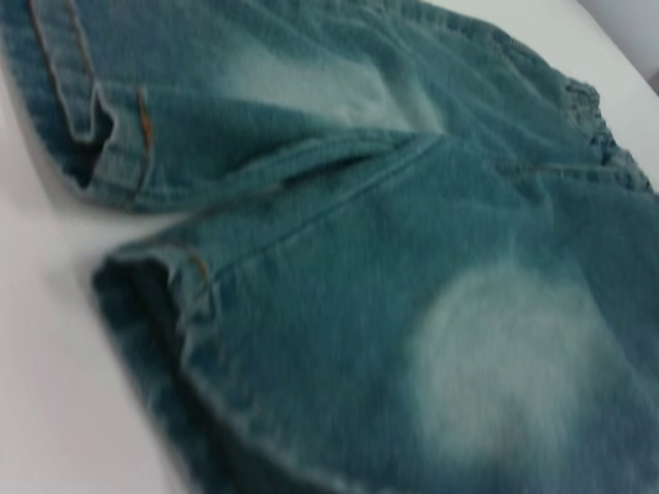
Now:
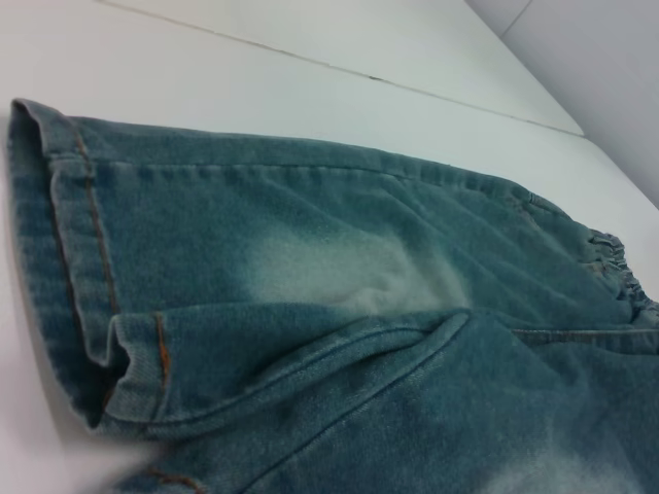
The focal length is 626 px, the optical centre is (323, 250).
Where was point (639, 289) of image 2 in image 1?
[611, 138]
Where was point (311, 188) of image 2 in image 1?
[289, 12]
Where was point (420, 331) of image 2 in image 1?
[393, 144]
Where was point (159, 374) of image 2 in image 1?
[142, 141]
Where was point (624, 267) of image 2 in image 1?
[598, 116]
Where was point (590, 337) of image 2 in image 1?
[559, 170]
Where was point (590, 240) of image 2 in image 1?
[567, 87]
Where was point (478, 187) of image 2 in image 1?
[459, 28]
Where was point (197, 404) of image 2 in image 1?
[180, 183]
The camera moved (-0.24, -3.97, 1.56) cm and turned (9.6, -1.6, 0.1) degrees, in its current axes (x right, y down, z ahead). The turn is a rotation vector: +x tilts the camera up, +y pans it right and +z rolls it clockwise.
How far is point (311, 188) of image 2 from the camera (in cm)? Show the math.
Match in image 1: (289, 12)
Lens distortion: small
With the camera's turn undone = (289, 12) rotated by (-9.6, 1.6, -0.1) degrees = (307, 126)
Disparity in y = 126 - 188 = -62 px
Pixels from centre = 126 - 250 = -124 px
Depth = (focal length * move down - pixels from centre * move ahead) / disparity = (626 * (-3.97) - (-124) * 1.56) / (-62) = (-2485.22 - (-193.44)) / (-62) = -2291.78 / (-62) = 37.0 cm
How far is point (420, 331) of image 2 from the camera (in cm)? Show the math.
Match in image 1: (393, 144)
Lens distortion: small
With the camera's turn undone = (393, 144) rotated by (-9.6, 1.6, -0.1) degrees = (410, 250)
Disparity in y = 250 - 331 = -81 px
Pixels from centre = 250 - 250 = 0 px
Depth = (focal length * move down - pixels from centre * move ahead) / disparity = (626 * (-3.97) - 0 * 1.56) / (-81) = (-2485.22 - 0) / (-81) = -2485.22 / (-81) = 30.7 cm
